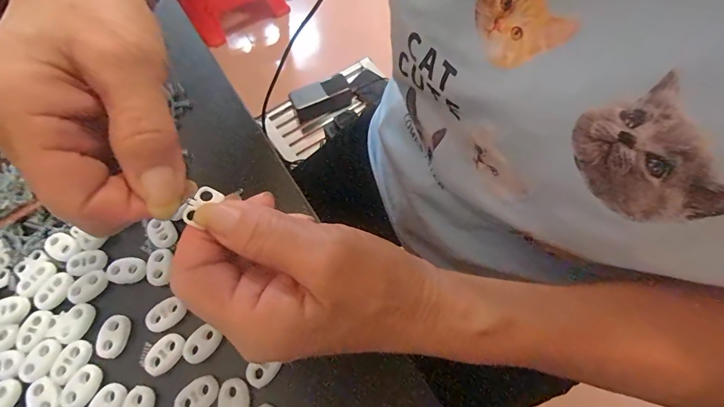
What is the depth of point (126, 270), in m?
0.219
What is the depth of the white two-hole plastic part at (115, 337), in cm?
20.4
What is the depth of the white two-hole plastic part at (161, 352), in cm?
19.6
